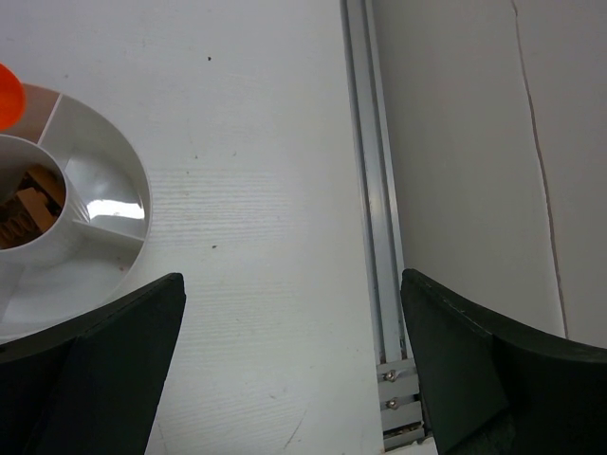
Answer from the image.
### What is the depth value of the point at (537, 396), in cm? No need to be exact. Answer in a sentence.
Relative to the camera, the point at (537, 396) sits at a depth of 6 cm.

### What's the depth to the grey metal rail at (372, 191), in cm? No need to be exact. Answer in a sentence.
The estimated depth of the grey metal rail at (372, 191) from the camera is 45 cm.

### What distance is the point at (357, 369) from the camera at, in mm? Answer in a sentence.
The point at (357, 369) has a depth from the camera of 388 mm.

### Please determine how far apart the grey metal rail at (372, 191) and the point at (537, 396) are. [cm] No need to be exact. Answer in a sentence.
A straight line from the grey metal rail at (372, 191) to the point at (537, 396) would be 40 cm long.

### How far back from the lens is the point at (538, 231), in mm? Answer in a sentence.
From where the picture was taken, the point at (538, 231) is about 336 mm away.

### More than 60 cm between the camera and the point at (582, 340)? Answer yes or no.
no

